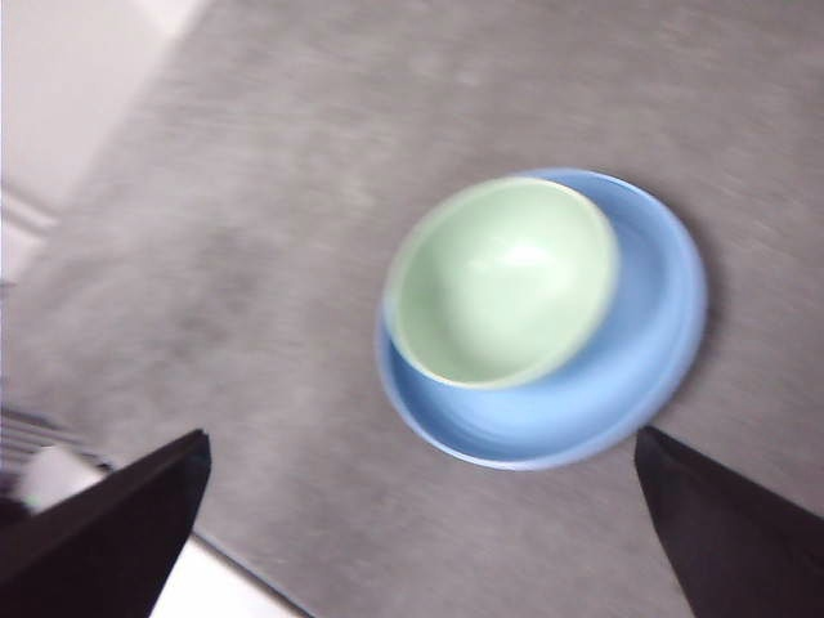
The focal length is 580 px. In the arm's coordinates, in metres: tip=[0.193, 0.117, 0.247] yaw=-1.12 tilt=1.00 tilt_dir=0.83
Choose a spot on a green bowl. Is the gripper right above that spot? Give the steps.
Green bowl: pixel (498, 280)
Spot straight below the gripper: (643, 567)
Gap right in the picture ≈ -0.059 m
Gap up in the picture ≈ 0.179 m
Picture right, in the arm's axes = (cos(yaw), sin(yaw)) = (cos(-1.12), sin(-1.12)) = (0.436, -0.900)
Picture up, in the arm's axes = (-sin(yaw), cos(yaw)) = (0.900, 0.436)
Move = gap right × picture right + gap up × picture up = -0.059 × (0.436, -0.900) + 0.179 × (0.900, 0.436) = (0.135, 0.131) m
New position = tip + move = (0.193, 0.117) + (0.135, 0.131) = (0.328, 0.248) m
Distance to move = √(0.135² + 0.131²) = 0.188 m
Lined up (within 0.02 m)? 0.188 ≥ 0.02, so no
